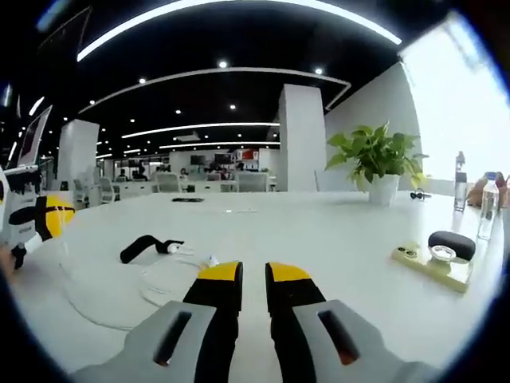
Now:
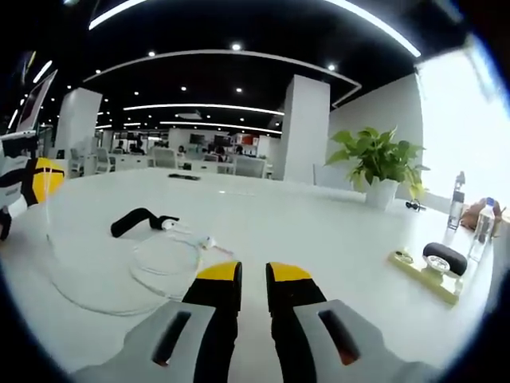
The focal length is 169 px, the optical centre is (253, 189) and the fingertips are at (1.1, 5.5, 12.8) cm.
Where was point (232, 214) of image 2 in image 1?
[235, 231]
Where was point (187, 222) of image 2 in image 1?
[191, 244]
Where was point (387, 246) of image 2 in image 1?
[391, 243]
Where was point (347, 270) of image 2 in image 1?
[349, 274]
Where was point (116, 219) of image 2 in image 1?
[125, 247]
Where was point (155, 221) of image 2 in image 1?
[161, 246]
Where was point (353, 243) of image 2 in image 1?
[355, 245]
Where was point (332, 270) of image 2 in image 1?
[334, 275]
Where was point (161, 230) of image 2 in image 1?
[167, 254]
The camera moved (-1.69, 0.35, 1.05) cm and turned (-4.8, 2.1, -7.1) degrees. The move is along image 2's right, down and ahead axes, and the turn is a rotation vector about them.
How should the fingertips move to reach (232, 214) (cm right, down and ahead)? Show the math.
In image 1: (235, 231)
Lens distortion: small
Without the rotation = (235, 231) rotated by (4.8, -2.1, 7.1) degrees = (225, 214)
Disparity in x = 225 − 232 = -7 px, too small to triangulate
Estimated depth ≈ 34.4 cm
Right of the camera ≈ -4.4 cm
Down from the camera ≈ 5.0 cm
Offset = (right, down, depth) − fingertips = (-4.4, 5.0, 34.4) − (1.1, 5.5, 12.8) = (-5.5, -0.5, 21.6) cm
Between the fingers? no
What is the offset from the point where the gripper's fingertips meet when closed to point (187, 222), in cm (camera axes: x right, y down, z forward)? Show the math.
In image 1: (191, 244)
Lens distortion: small
Without the rotation = (191, 244) rotated by (4.8, -2.1, 7.1) degrees = (180, 221)
Disparity in x = 180 − 187 = -7 px, too small to triangulate
Estimated depth ≈ 26.4 cm
Right of the camera ≈ -11.0 cm
Down from the camera ≈ 5.4 cm
Offset = (right, down, depth) − fingertips = (-11.0, 5.4, 26.4) − (1.1, 5.5, 12.8) = (-12.1, -0.1, 13.6) cm
Between the fingers? no
